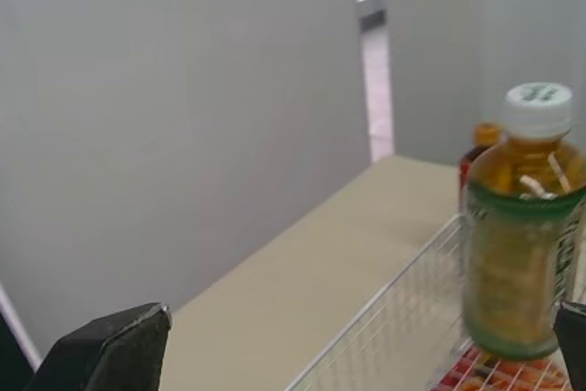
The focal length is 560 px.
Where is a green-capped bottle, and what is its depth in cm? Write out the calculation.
Position in the image: (532, 183)
Opposite edges: (468, 208), (579, 231)
Size in pixels = sqrt((579 - 468)**2 + (231 - 208)**2) = 113 px
True size ~ 5.4 cm
Depth = focal length * true size / size in pixels = 560 * 5.4 / 113 = 26.8 cm
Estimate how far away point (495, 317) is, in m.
0.320
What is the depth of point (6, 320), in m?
0.639
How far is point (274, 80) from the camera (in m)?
0.853
